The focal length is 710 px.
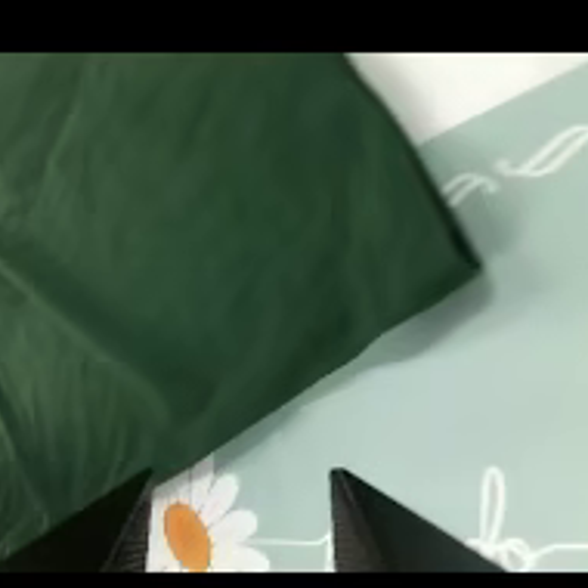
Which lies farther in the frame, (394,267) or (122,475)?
(122,475)

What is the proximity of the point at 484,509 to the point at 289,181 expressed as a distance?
0.461 ft

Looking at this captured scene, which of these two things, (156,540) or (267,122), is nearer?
(267,122)

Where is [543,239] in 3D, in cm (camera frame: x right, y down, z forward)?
(7.5, -1.6, 22.3)

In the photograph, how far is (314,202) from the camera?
27.4cm

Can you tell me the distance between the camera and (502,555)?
0.245m

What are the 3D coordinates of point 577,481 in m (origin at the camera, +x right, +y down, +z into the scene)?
(0.088, 0.058, 0.225)

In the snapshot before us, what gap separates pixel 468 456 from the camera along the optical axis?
250 mm

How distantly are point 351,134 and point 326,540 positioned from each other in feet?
0.549

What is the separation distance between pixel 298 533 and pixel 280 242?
0.131 m

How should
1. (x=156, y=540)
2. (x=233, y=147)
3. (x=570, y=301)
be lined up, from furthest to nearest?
(x=156, y=540)
(x=233, y=147)
(x=570, y=301)

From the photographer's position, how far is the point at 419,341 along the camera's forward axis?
0.257m

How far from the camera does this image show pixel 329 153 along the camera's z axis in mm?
266

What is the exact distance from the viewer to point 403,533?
148 mm

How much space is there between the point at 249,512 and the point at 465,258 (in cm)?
16.8

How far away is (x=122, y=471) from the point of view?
1.274ft

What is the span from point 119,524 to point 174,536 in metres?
0.245

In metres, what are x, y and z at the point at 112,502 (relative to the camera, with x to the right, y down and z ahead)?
(-0.042, 0.048, 0.159)

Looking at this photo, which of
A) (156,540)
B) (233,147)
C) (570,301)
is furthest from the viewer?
(156,540)

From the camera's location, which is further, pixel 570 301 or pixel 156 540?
pixel 156 540

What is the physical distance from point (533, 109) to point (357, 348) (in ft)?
0.329

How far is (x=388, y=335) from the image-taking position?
26.5cm

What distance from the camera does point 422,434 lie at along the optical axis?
0.857ft
